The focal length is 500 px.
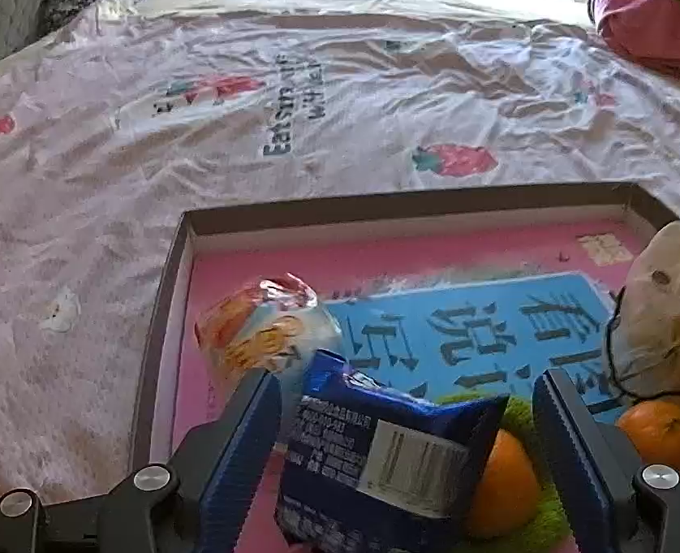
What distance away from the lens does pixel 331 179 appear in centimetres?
36.6

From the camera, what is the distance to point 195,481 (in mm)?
80

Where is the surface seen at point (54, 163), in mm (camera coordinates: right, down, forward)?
(-243, -89, 365)

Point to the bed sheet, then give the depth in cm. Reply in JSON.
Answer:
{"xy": [14, 194], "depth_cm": 32.8}

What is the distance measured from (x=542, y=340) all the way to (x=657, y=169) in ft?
0.936

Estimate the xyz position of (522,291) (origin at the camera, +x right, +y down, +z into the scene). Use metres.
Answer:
(0.100, 0.009, 0.263)

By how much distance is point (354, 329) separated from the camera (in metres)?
0.247

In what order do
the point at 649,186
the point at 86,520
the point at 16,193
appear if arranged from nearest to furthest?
the point at 86,520 < the point at 16,193 < the point at 649,186

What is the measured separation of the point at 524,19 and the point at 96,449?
0.965m

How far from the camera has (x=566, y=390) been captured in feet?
0.324

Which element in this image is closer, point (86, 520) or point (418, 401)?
point (86, 520)

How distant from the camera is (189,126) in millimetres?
419

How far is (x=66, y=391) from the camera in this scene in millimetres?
206

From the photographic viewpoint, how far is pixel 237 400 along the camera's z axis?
10.5 cm

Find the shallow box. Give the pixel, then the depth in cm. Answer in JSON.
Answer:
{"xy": [161, 340], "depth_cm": 21.2}

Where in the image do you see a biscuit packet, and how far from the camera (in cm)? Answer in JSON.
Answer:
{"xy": [386, 470], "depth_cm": 12.5}

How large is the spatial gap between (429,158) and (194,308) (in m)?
0.233

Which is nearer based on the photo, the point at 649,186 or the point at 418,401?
the point at 418,401

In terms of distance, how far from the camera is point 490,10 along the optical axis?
98.7 cm

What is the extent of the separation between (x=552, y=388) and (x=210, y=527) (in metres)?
0.076
